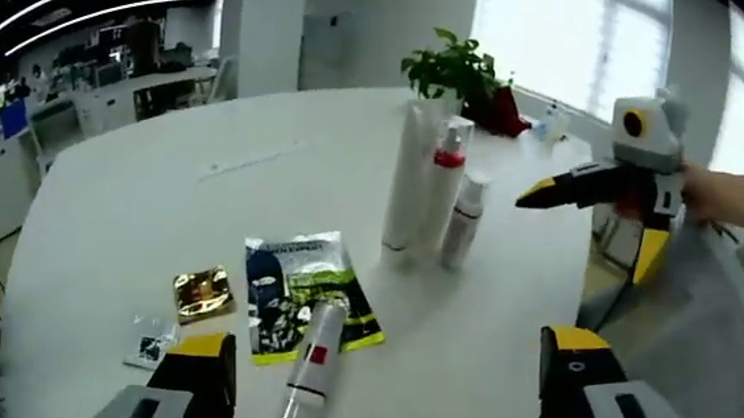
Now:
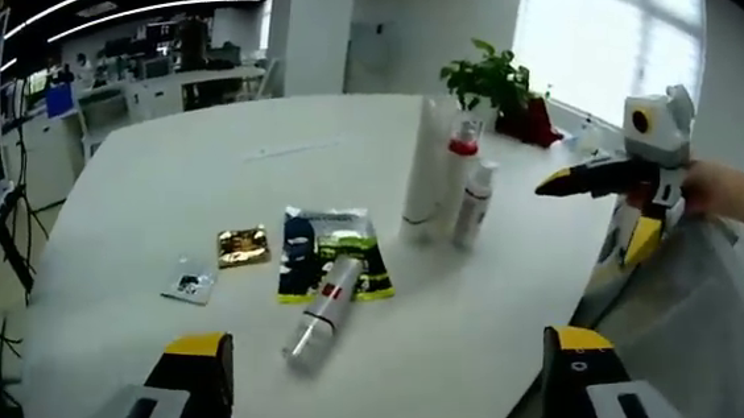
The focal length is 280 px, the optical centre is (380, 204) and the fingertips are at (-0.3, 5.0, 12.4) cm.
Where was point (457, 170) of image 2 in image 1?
[443, 186]
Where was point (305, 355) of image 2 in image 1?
out of view
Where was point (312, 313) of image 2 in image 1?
[297, 385]
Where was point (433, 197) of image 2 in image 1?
[418, 218]
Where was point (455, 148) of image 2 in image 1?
[441, 160]
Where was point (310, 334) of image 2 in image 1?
[299, 409]
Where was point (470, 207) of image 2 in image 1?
[460, 227]
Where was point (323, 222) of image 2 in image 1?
[290, 253]
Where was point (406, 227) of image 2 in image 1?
[388, 254]
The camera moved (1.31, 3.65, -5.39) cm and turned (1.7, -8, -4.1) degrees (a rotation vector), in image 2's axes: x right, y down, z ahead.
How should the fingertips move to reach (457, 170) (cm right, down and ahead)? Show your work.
Same point in image 1: (443, 186)
Lens distortion: small
With the camera's turn undone = (443, 186) rotated by (-1.7, 8, 4.1) degrees = (486, 200)
Parallax in y = 200 - 170 = 30 px
Pixels from centre = 200 - 204 = -4 px
Depth = (focal length · move down - pixels from centre · move ahead) / parallax = (280 · 3.65 - (-4) · (-5.39)) / 30 = (1022 - 21.56) / 30 = 1000.44 / 30 = 33.3 cm
Right of the camera ≈ 9.3 cm
Down from the camera ≈ -4.1 cm
Offset = (right, down, depth) - fingertips = (9.3, -4.1, 33.3) - (-0.3, 5.0, 12.4) = (9.6, -9.1, 20.9) cm
If I closed now, would that point be between the fingertips? no
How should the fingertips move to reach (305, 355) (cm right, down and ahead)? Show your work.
Same point in image 1: out of view, so can't triangulate
Depth ≈ 20.3 cm
Right of the camera ≈ -6.3 cm
Down from the camera ≈ 12.6 cm
Offset = (right, down, depth) - fingertips = (-6.3, 12.6, 20.3) - (-0.3, 5.0, 12.4) = (-6.0, 7.6, 7.9) cm
If I closed now, would that point be between the fingertips? no
